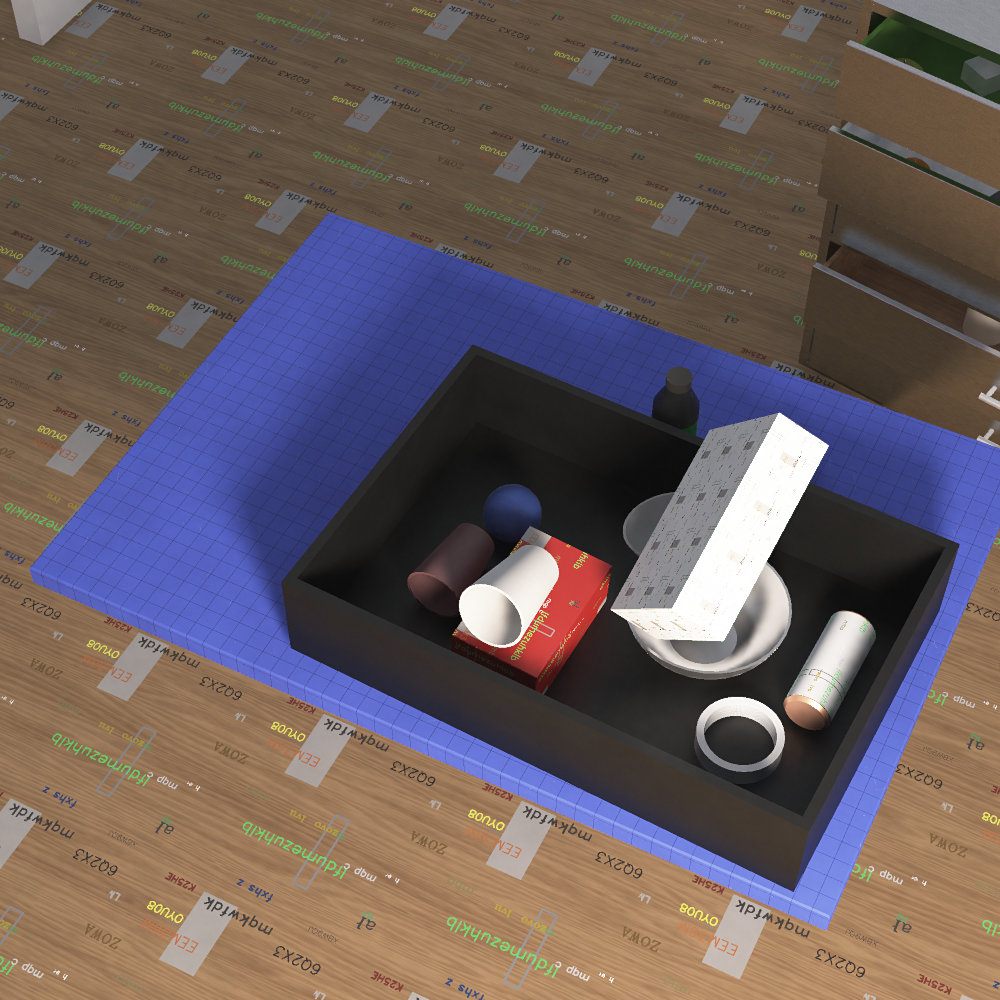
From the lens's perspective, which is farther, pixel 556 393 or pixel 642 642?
pixel 556 393

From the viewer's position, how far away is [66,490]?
317.4 cm

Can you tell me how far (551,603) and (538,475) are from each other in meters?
0.249

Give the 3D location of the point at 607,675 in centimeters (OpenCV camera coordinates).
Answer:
(11.6, 19.0, 203.6)

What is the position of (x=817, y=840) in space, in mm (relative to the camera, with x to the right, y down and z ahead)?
(318, 341, 1884)

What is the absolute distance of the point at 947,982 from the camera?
260.8 cm

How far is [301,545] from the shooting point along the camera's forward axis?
2154mm

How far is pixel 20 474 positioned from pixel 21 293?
44.6 cm

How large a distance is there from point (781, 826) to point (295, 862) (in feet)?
3.624

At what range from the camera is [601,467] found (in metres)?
2.209

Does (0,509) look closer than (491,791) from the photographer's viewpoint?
No

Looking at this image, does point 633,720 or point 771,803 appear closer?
point 771,803

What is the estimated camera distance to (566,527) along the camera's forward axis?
7.112ft

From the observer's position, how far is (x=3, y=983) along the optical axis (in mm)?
2604

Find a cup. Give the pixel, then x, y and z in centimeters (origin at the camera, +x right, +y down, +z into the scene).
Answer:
[451,570], at (-5.3, 7.7, 204.4)

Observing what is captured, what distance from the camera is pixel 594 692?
202.2cm

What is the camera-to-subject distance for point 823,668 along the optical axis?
1979 mm

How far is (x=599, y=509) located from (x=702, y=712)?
29.8cm
